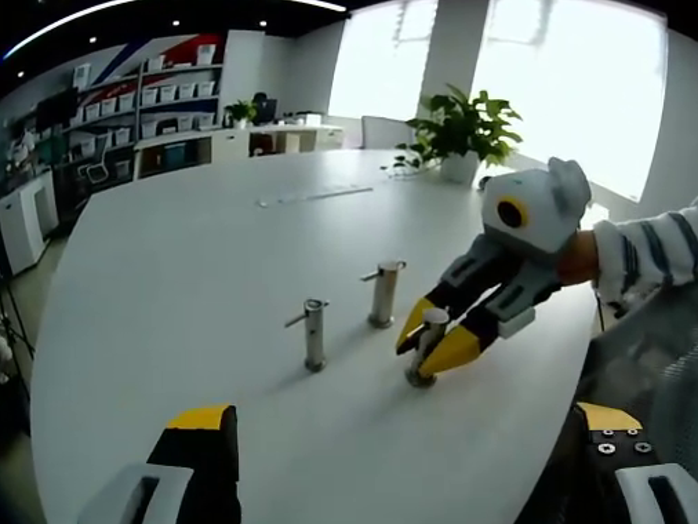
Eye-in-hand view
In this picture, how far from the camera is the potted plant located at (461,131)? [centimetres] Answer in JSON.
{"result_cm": 86.3}

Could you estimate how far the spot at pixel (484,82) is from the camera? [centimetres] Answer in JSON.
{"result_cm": 224.9}

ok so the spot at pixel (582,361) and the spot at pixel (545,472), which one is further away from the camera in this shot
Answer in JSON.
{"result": "spot at pixel (582,361)"}

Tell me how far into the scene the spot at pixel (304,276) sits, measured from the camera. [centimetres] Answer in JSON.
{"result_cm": 35.2}

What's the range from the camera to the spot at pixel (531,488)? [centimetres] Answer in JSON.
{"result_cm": 12.6}

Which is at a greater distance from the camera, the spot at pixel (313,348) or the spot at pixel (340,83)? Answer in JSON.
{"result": "spot at pixel (340,83)"}

